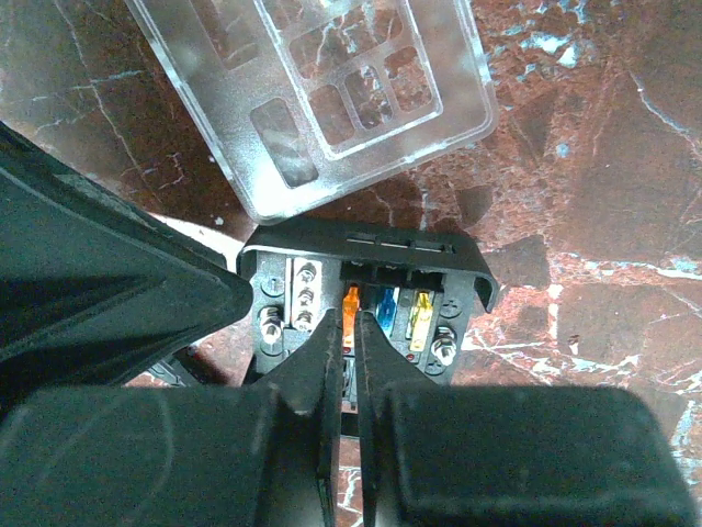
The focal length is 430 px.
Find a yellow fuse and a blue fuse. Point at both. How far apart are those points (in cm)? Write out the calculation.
Yellow fuse: at (422, 310), depth: about 14.9 cm
Blue fuse: at (388, 295), depth: about 15.0 cm
Gap in the image plane: about 1.3 cm
Depth gap = 15.0 - 14.9 = 0.1 cm
Total distance = sqrt(gap in the image plane^2 + depth gap^2) = sqrt(1.3^2 + 0.1^2) = 1.3 cm
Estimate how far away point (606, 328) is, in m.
0.185
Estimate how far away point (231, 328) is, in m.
0.196
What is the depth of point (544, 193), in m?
0.159
